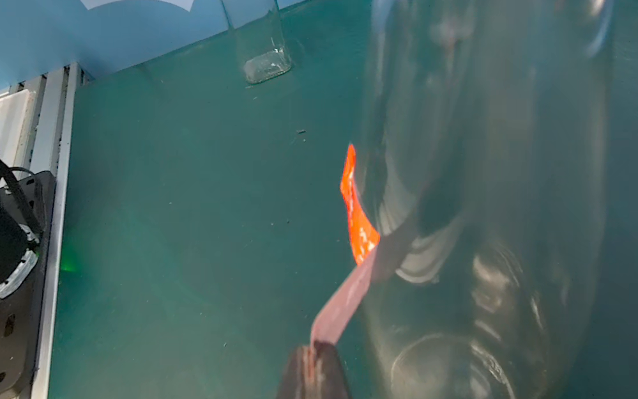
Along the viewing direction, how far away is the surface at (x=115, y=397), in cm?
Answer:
approx. 28.4 cm
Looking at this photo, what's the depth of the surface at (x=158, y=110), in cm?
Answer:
approx. 47.1 cm
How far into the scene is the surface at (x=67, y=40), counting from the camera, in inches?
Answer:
approx. 21.7 in
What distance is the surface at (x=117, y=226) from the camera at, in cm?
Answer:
approx. 37.2 cm
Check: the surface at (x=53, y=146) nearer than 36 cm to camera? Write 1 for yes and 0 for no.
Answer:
0
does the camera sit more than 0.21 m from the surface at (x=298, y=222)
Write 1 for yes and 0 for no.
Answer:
1
